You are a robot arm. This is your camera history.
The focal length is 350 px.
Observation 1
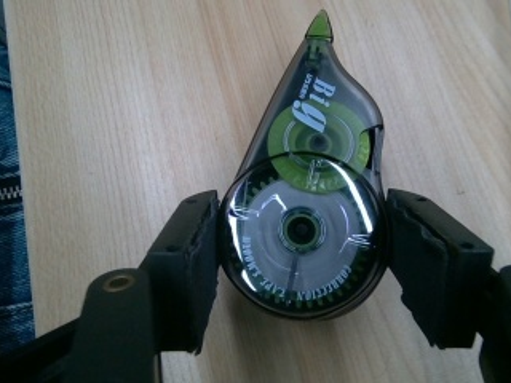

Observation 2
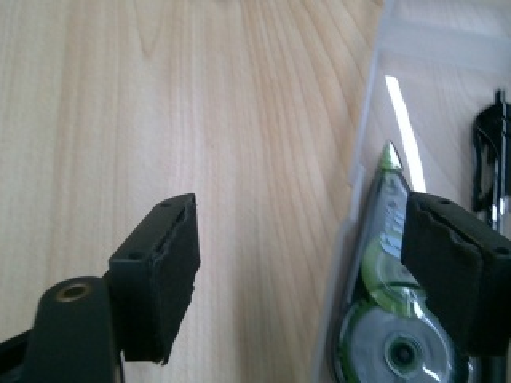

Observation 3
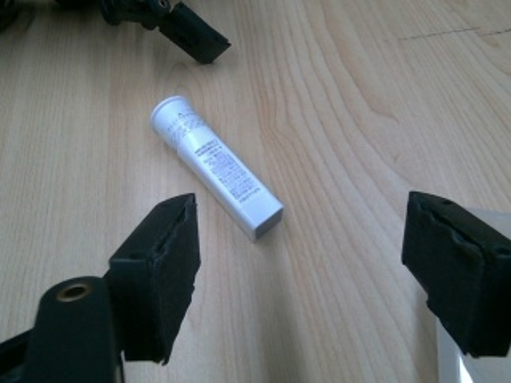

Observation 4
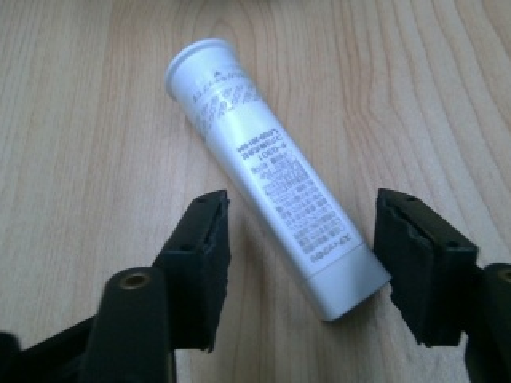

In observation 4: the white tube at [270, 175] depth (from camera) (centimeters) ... 9.5
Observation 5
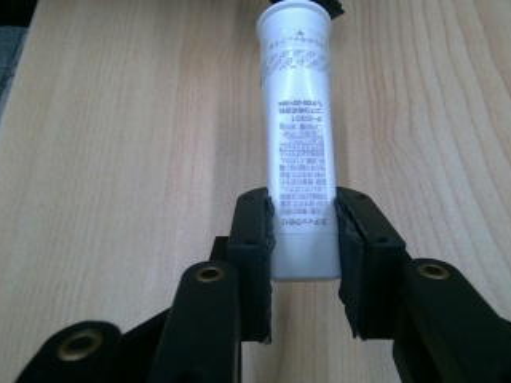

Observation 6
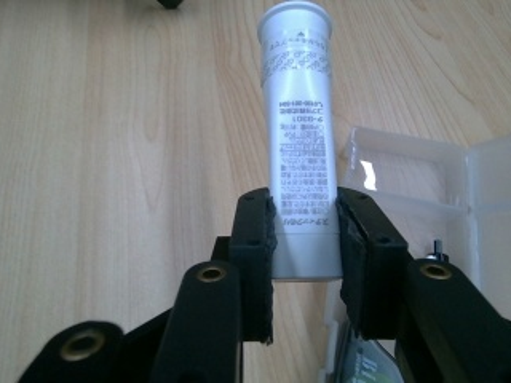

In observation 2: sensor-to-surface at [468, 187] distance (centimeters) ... 14.4
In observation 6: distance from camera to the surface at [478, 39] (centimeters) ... 27.0
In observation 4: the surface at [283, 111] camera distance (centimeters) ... 12.7
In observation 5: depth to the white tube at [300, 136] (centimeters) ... 9.4
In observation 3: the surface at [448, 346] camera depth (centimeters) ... 14.9
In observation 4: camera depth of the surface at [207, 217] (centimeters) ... 7.9
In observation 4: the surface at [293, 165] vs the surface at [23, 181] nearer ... surface at [293, 165]
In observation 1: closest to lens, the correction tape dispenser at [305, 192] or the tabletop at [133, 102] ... correction tape dispenser
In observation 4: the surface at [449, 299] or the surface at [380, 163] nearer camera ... surface at [449, 299]
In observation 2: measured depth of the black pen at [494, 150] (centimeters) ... 13.9
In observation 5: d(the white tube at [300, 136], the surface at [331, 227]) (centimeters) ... 2.6
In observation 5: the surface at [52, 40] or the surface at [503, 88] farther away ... surface at [52, 40]
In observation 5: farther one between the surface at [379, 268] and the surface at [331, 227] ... surface at [331, 227]
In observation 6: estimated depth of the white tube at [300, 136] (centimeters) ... 9.6
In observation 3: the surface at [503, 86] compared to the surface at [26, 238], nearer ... surface at [26, 238]
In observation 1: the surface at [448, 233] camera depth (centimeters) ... 6.8
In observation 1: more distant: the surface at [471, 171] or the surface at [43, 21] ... surface at [43, 21]
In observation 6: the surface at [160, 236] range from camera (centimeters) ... 20.2
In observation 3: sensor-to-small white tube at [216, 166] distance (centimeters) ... 17.4
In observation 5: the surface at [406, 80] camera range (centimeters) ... 16.5
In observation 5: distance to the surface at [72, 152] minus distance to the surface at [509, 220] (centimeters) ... 2.3
